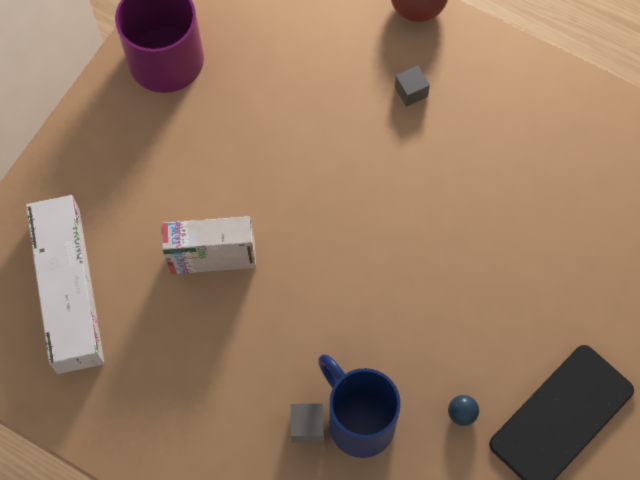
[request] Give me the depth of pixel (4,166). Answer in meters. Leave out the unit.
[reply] 2.0
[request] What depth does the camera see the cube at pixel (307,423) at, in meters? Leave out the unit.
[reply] 1.2
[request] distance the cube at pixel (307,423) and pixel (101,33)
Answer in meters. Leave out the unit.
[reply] 1.2
